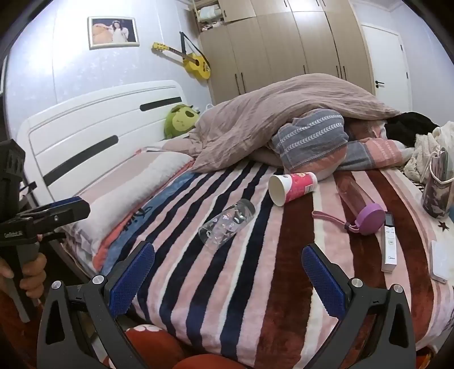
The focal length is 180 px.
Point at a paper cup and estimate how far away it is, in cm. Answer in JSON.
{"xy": [287, 187], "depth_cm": 40.2}
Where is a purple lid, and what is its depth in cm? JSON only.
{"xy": [369, 220], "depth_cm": 26.1}
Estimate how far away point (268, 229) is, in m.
0.379
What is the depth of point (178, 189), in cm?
66.0
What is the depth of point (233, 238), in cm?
39.2
